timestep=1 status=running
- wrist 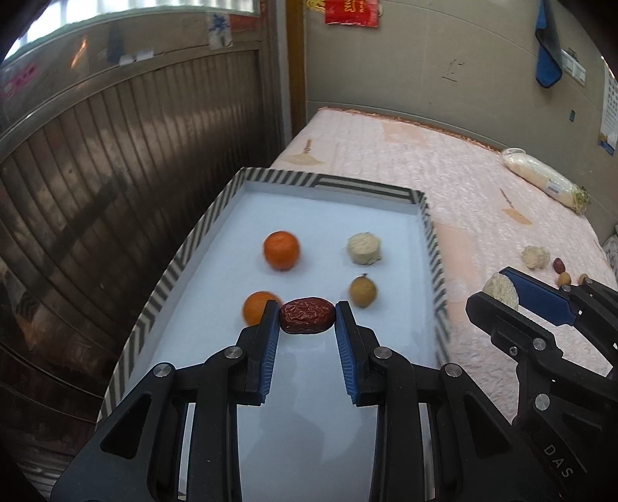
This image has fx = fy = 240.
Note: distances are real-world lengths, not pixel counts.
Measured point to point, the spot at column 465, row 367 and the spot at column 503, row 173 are 48.2 cm apart.
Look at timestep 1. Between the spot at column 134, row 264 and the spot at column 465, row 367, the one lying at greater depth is the spot at column 134, row 264.
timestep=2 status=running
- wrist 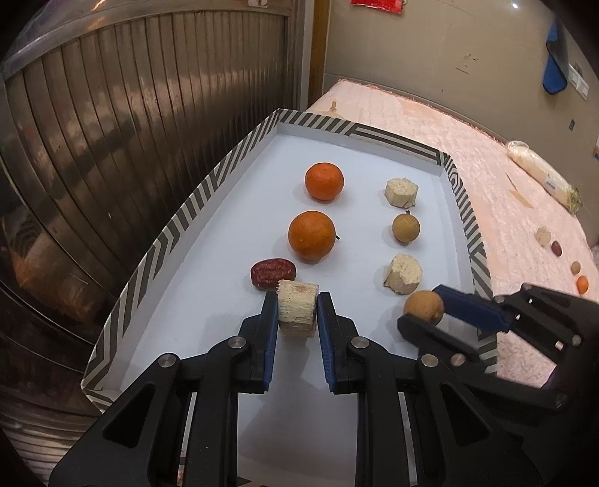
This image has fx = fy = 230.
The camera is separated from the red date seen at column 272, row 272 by 13.8 cm.
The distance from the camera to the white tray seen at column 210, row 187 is 16.6 cm.
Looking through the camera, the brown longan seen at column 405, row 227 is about 16.3 cm away.
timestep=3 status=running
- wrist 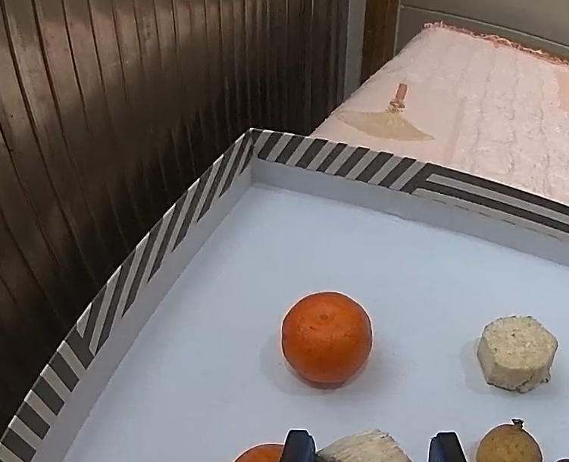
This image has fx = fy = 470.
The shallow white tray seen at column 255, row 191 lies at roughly 26.4 cm from the camera.
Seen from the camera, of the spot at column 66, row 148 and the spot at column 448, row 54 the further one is the spot at column 448, row 54.
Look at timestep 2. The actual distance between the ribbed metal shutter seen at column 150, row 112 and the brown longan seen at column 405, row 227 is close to 30.2 cm.
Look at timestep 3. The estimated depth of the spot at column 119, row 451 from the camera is 15.3 cm.
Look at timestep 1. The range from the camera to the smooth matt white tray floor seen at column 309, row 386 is 14.9 cm.
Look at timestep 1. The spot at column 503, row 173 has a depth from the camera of 38.1 cm.
